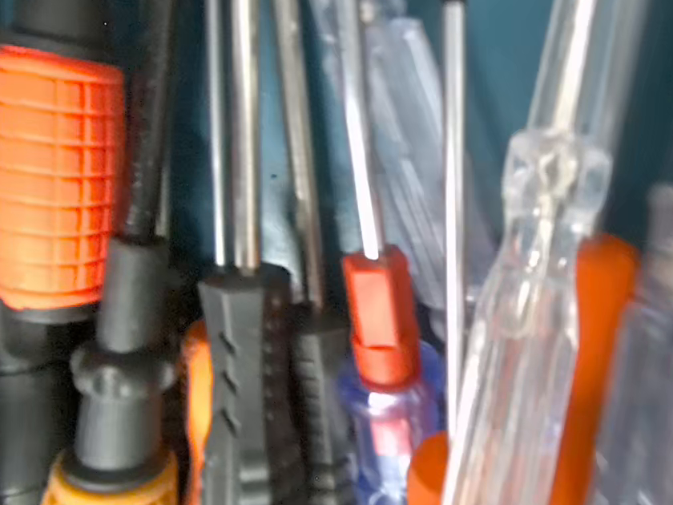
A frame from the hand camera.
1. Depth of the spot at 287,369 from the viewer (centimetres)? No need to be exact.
11 cm
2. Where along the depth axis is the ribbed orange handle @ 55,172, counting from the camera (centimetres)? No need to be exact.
10 cm
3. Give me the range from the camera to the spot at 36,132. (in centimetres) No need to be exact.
10 cm
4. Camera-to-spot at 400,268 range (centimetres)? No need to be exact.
10 cm
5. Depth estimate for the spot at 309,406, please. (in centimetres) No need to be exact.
11 cm
